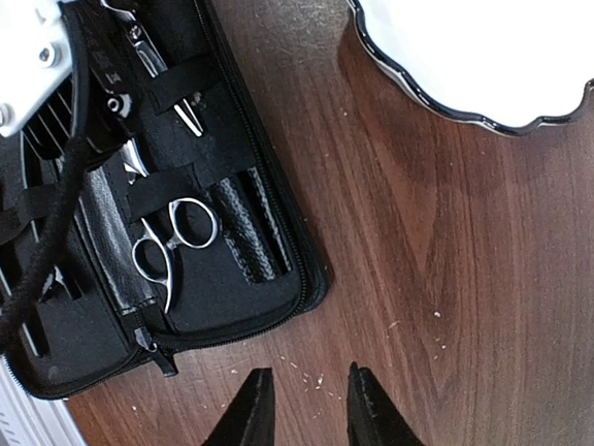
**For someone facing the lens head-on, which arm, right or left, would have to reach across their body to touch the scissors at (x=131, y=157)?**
left

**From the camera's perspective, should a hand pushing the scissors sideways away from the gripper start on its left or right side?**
right

